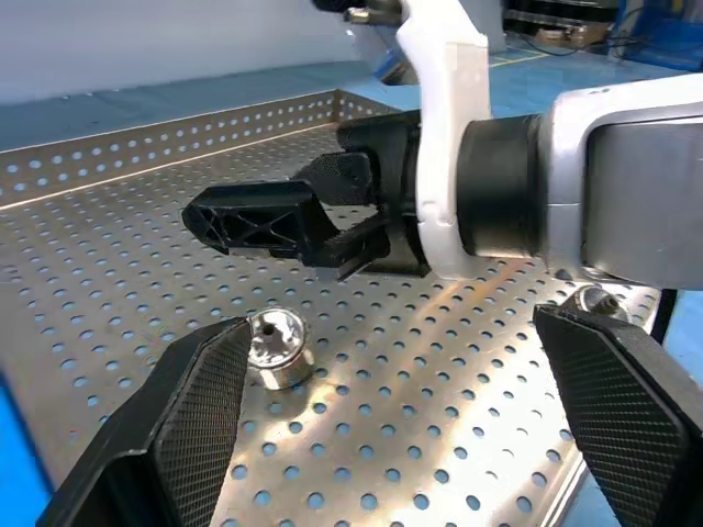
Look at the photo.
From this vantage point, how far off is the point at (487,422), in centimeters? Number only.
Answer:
20.3
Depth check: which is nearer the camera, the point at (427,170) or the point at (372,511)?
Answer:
point at (427,170)
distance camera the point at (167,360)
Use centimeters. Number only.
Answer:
7.8
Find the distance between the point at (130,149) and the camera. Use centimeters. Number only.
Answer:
35.6
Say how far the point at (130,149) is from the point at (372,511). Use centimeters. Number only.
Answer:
32.9
